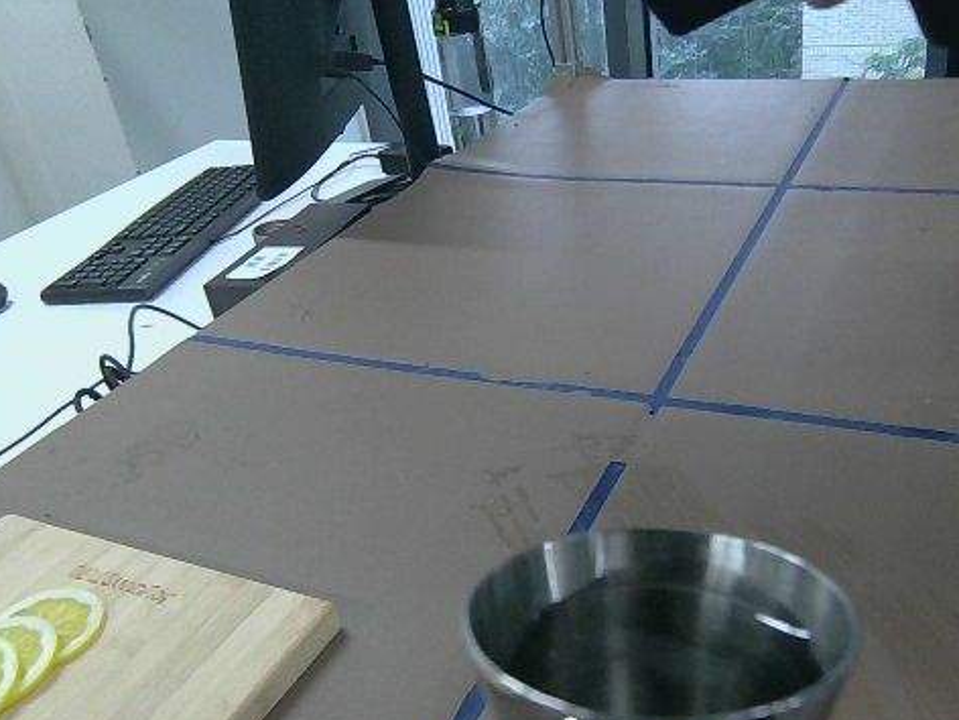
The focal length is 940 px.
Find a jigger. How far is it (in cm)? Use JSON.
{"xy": [663, 666], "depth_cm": 13.7}
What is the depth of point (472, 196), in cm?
97.9
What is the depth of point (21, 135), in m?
2.272
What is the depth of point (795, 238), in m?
0.807
